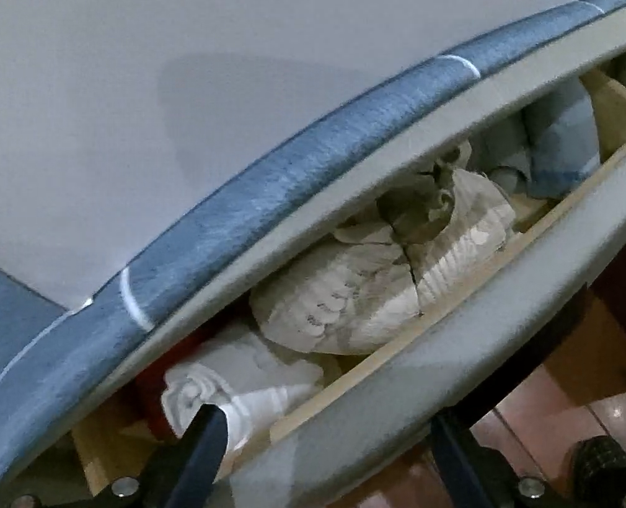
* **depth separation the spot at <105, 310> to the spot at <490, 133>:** 14.0 cm.
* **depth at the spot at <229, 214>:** 9.8 cm.
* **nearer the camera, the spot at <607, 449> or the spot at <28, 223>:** The spot at <28, 223>.
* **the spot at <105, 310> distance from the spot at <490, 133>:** 24.6 cm.
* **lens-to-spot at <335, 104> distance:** 10.8 cm.
